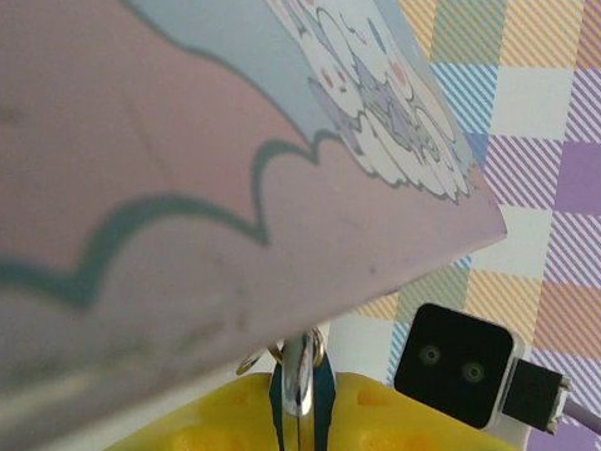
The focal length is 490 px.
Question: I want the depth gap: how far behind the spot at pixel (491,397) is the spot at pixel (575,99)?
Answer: Just about 410mm.

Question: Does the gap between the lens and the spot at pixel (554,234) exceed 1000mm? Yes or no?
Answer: No

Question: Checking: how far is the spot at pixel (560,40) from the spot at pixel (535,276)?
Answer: ~297mm

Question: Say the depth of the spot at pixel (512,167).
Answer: Its depth is about 629mm.

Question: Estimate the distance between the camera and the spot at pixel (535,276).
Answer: The spot at pixel (535,276) sits about 626mm away.

